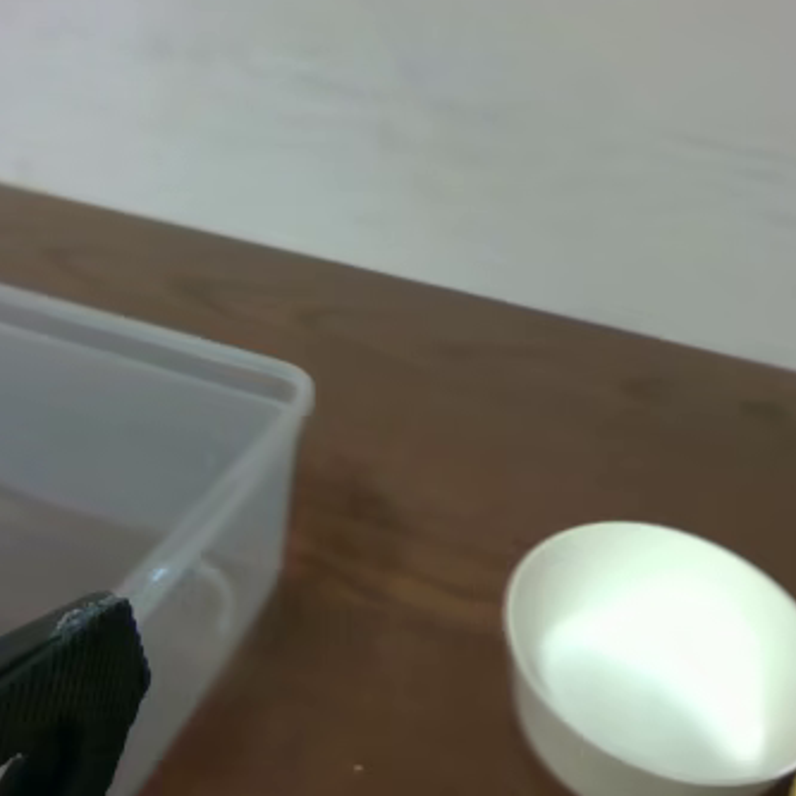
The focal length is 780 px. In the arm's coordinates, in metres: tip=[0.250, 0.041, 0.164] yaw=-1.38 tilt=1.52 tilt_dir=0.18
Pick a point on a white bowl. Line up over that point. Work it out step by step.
White bowl: at (675, 684)
Where the gripper would land: below the image
Offset right in the image ≈ 0.092 m
Offset up in the image ≈ 0.159 m
Image right, in the arm's axes = (cos(yaw), sin(yaw)) = (cos(-1.38), sin(-1.38)) = (0.190, -0.982)
Image up, in the arm's axes = (-sin(yaw), cos(yaw)) = (0.982, 0.190)
Move = offset right × image right + offset up × image up = 0.092 × (0.190, -0.982) + 0.159 × (0.982, 0.190) = (0.174, -0.060) m
Goal = tip + move = (0.250, 0.041) + (0.174, -0.060) = (0.424, -0.019) m
Distance to move = √(0.174² + (-0.060)²) = 0.184 m
Lined up already (within 0.02 m)? 0.184 ≥ 0.02, so no
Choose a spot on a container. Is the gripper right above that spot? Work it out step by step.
Container: at (20, 450)
Where the gripper would land: below the image
Offset right in the image ≈ -0.202 m
Offset up in the image ≈ 0.223 m
Image right, in the arm's axes = (cos(yaw), sin(yaw)) = (cos(-1.38), sin(-1.38)) = (0.190, -0.982)
Image up, in the arm's axes = (-sin(yaw), cos(yaw)) = (0.982, 0.190)
Move = offset right × image right + offset up × image up = -0.202 × (0.190, -0.982) + 0.223 × (0.982, 0.190) = (0.181, 0.241) m
Goal = tip + move = (0.250, 0.041) + (0.181, 0.241) = (0.431, 0.282) m
Distance to move = √(0.181² + 0.241²) = 0.301 m
Lined up (within 0.02 m)? 0.301 ≥ 0.02, so no
